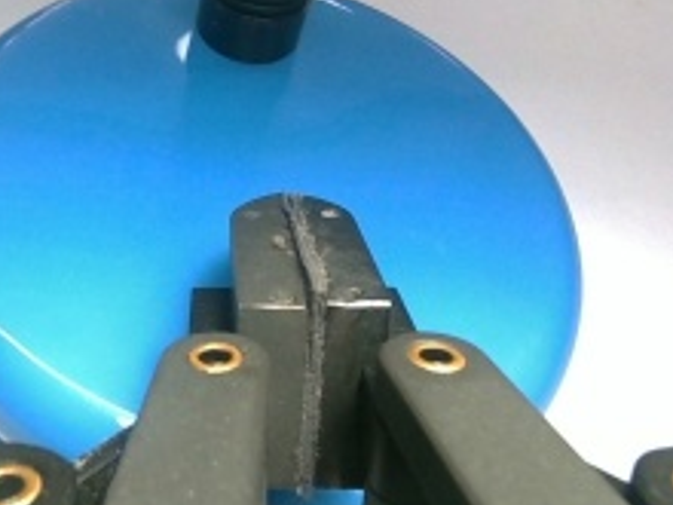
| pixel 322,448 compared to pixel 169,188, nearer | pixel 322,448 |
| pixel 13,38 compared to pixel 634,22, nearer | pixel 13,38 |
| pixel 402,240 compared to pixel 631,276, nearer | pixel 402,240 |
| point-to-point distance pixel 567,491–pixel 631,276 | 13.6cm |
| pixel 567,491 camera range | 5.7cm |
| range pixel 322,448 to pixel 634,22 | 23.0cm |
